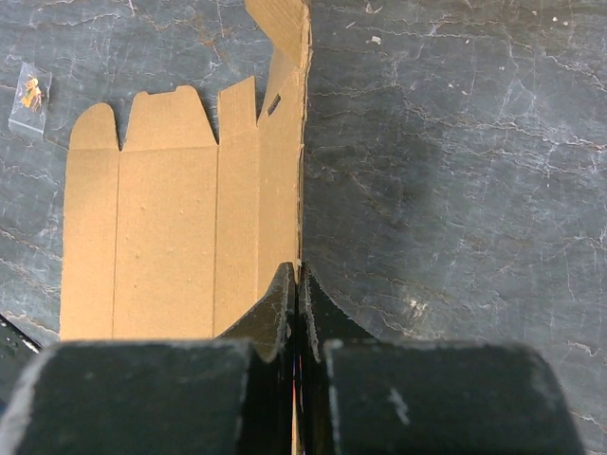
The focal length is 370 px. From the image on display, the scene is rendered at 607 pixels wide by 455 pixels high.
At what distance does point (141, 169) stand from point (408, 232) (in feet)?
0.698

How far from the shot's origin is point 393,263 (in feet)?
0.847

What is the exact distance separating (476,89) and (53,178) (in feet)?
1.153

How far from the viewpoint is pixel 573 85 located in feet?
0.789

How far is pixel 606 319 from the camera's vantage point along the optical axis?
0.228 m

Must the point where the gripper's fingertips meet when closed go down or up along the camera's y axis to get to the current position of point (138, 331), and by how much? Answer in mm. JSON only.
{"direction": "down", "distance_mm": 62}

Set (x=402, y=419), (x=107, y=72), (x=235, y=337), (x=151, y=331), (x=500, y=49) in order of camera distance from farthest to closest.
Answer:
(x=107, y=72)
(x=151, y=331)
(x=500, y=49)
(x=235, y=337)
(x=402, y=419)

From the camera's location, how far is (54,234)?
0.321 meters

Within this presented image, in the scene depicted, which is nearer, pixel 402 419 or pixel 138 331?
pixel 402 419

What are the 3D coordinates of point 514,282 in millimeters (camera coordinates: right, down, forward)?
(139, 36, 241)

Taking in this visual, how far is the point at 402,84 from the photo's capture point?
0.867ft

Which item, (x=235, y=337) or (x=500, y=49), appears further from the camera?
(x=500, y=49)

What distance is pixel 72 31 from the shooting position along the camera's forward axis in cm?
33.1

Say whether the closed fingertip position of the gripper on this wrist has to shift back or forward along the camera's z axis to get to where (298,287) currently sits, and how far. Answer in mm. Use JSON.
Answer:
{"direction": "back", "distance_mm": 31}

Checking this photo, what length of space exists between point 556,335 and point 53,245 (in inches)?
15.44

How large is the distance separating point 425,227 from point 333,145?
0.088 metres

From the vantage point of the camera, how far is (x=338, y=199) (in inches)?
10.60

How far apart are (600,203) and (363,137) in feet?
0.516

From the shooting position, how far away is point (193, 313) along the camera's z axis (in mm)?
278

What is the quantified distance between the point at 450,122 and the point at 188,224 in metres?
0.204

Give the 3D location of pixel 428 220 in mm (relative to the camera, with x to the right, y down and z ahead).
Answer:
(87, -5, 255)

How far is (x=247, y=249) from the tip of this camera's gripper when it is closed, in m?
0.127

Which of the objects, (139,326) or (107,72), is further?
(107,72)

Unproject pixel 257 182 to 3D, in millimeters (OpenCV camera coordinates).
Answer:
(-32, -33, 272)

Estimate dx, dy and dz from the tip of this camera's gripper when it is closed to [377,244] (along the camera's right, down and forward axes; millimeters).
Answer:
(56, -7, 112)

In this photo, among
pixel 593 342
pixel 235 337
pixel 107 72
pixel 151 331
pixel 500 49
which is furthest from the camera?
pixel 107 72

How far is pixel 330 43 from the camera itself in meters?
0.278
